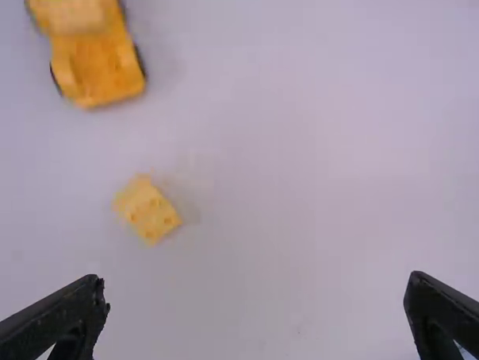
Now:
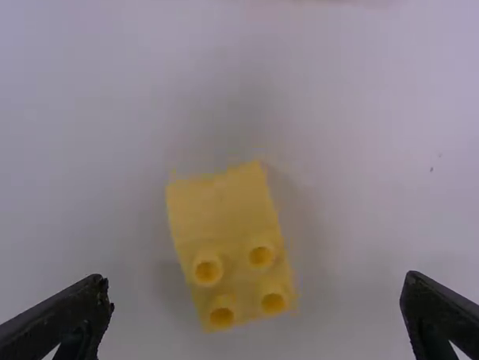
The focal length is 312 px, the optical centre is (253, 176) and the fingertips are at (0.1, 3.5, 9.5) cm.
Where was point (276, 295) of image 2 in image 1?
[168, 218]
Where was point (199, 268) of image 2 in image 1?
[134, 219]
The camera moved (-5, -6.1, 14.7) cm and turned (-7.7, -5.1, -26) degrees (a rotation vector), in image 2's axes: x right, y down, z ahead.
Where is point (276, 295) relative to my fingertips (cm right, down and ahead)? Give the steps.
In image 1: (168, 218)
Lens distortion: small
Without the rotation = (168, 218) rotated by (7.7, 5.1, 26) degrees = (196, 142)
Parallax in y = 142 − 295 = -153 px
Pixels from centre = 142 − 176 = -34 px
Depth = (focal length × move down − pixels from centre × move ahead) / parallax = (312 × (-6.1) − (-34) × 14.7) / (-153) = (-1903.2 − (-499.8)) / (-153) = -1403.4 / (-153) = 9.2 cm
Right of the camera = (x − centre x) × depth / focal length = (276 − 253) × 9.2 / 312 = 0.7 cm
Down from the camera = (y − centre y) × depth / focal length = (295 − 176) × 9.2 / 312 = 3.5 cm
From the fingertips = (right, down, depth) − fingertips = (0.7, 3.5, 9.2) − (0.1, 3.5, 9.5) = (0.6, 0.0, -0.3) cm
Between the fingers? yes
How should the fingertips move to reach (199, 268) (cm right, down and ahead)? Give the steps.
In image 1: (134, 219)
Lens distortion: small
Without the rotation = (134, 219) rotated by (7.7, 5.1, 26) degrees = (167, 129)
Parallax in y = 129 − 268 = -139 px
Pixels from centre = 129 − 176 = -47 px
Depth = (focal length × move down − pixels from centre × move ahead) / parallax = (312 × (-6.1) − (-47) × 14.7) / (-139) = (-1903.2 − (-690.9)) / (-139) = -1212.3 / (-139) = 8.7 cm
Right of the camera = (x − centre x) × depth / focal length = (199 − 253) × 8.7 / 312 = -1.5 cm
Down from the camera = (y − centre y) × depth / focal length = (268 − 176) × 8.7 / 312 = 2.6 cm
From the fingertips = (right, down, depth) − fingertips = (-1.5, 2.6, 8.7) − (0.1, 3.5, 9.5) = (-1.6, -0.9, -0.8) cm
Between the fingers? maybe
